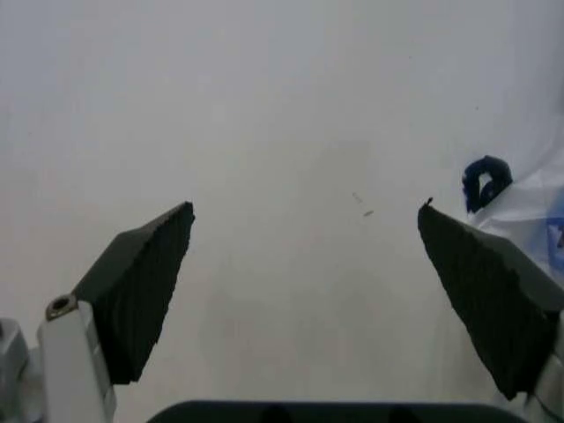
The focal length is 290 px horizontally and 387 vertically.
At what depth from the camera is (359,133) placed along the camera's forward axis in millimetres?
342

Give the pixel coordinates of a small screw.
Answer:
[60, 307]

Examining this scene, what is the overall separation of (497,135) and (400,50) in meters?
0.135

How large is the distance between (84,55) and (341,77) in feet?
0.968

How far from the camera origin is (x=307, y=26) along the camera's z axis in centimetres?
32.3

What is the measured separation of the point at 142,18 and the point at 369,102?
0.881 feet

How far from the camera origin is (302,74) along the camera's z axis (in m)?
0.333

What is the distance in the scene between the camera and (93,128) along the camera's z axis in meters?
0.338

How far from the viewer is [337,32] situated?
325mm

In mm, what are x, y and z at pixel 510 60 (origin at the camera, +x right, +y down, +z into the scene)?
(267, -132, 331)

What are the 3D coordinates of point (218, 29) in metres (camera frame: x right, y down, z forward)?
(-0.070, -0.154, 0.321)

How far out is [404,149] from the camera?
33.8cm

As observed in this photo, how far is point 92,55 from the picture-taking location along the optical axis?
323 millimetres

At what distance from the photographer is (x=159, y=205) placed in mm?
350

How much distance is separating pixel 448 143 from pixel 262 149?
8.67 inches
